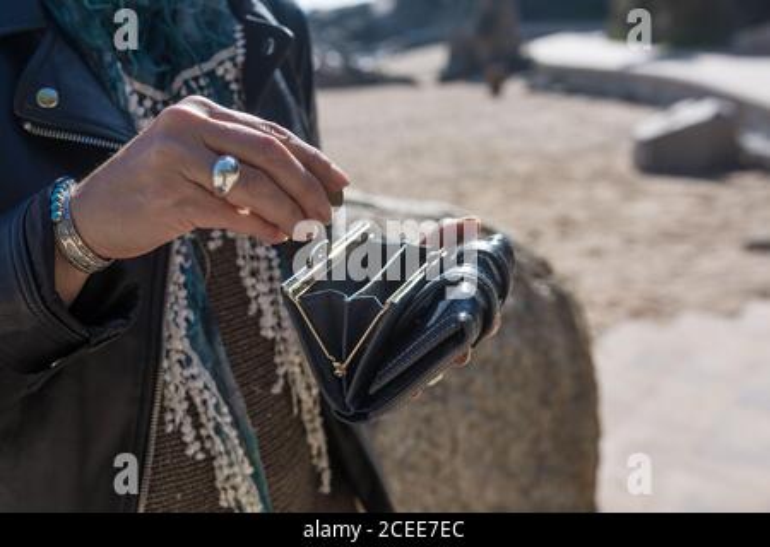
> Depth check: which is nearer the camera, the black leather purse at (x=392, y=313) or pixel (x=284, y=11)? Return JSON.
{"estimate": "black leather purse at (x=392, y=313)"}
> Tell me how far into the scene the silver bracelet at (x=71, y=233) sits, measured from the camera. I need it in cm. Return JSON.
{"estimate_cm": 95.9}
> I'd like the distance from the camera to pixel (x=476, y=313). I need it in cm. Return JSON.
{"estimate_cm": 95.6}
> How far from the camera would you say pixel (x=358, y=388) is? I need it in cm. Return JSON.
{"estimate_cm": 98.0}
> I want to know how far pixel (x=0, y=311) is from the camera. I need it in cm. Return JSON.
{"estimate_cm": 98.8}
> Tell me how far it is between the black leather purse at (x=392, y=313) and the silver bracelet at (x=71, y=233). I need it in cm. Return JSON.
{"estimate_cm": 18.5}
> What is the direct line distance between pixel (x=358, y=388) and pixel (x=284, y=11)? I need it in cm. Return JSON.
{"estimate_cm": 38.1}
